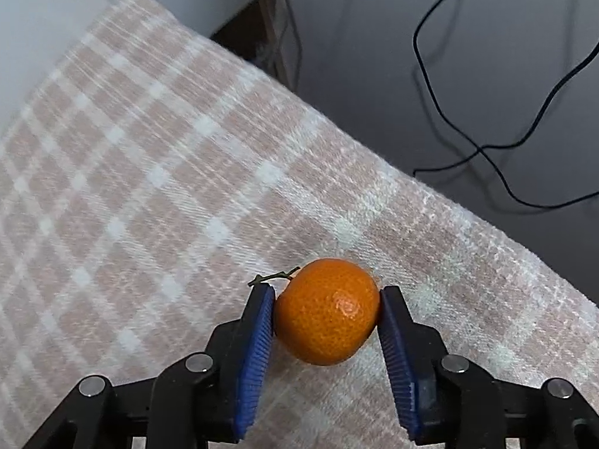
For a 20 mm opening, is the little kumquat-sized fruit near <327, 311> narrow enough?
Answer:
No
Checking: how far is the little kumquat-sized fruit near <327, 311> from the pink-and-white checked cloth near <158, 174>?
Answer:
Approximately 125 mm
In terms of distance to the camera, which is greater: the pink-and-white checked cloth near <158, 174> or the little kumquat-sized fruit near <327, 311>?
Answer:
The pink-and-white checked cloth
